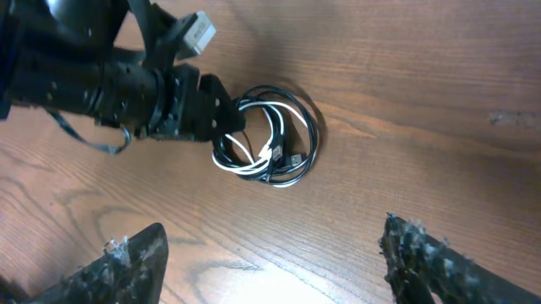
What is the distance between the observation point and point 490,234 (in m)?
0.246

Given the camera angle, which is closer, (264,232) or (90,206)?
(264,232)

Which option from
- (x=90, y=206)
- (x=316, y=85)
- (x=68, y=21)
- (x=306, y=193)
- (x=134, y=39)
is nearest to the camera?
(x=68, y=21)

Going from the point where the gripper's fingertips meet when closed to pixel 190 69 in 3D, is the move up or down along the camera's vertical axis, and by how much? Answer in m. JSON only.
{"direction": "up", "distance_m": 0.107}

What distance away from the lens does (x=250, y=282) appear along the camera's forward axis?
314mm

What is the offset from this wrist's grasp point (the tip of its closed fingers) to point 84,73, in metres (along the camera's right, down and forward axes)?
(-0.133, -0.091, 0.103)

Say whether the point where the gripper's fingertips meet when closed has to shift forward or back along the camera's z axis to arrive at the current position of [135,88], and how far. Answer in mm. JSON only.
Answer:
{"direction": "forward", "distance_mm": 131}

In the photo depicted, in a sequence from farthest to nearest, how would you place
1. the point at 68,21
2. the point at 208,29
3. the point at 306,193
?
the point at 306,193 → the point at 208,29 → the point at 68,21

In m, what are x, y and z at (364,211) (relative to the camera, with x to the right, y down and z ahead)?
(0.103, 0.065, 0.291)

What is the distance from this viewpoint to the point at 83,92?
201mm

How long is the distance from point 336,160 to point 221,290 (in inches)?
8.03

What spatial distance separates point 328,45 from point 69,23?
11.39 inches

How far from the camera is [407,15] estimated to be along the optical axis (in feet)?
1.104

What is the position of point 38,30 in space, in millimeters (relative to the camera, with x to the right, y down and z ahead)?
(-145, -76, 172)

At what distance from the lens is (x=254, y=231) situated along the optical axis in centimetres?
33.0

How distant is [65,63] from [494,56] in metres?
0.394

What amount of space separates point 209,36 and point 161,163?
21.9 centimetres

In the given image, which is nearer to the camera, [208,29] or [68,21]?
[68,21]

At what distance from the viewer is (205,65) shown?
1.445 feet

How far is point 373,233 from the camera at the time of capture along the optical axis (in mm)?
282

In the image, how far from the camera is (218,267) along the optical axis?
334mm

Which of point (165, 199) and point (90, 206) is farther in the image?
point (90, 206)

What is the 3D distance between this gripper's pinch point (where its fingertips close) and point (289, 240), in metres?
0.228

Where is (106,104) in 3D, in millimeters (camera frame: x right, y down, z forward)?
(-127, -37, 214)

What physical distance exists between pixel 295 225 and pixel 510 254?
195 millimetres

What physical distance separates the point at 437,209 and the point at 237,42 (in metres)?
0.352

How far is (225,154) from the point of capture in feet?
1.195
